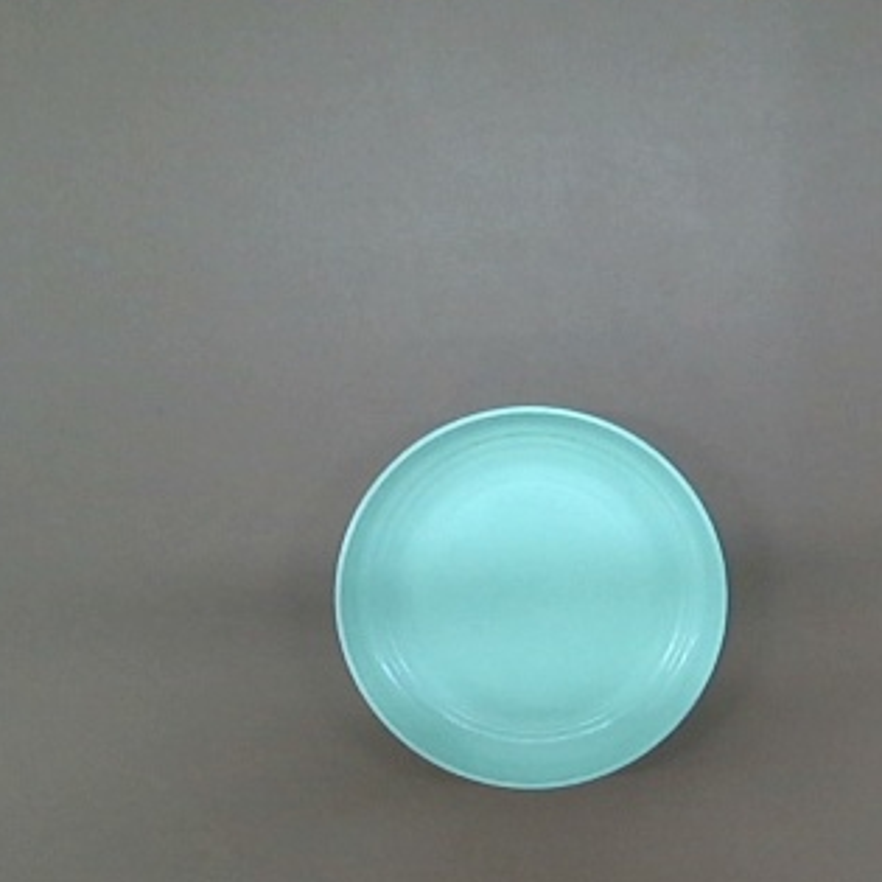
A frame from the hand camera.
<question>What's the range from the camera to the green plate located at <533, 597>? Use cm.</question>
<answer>57.2 centimeters.</answer>
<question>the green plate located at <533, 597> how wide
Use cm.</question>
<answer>19.7 centimeters.</answer>
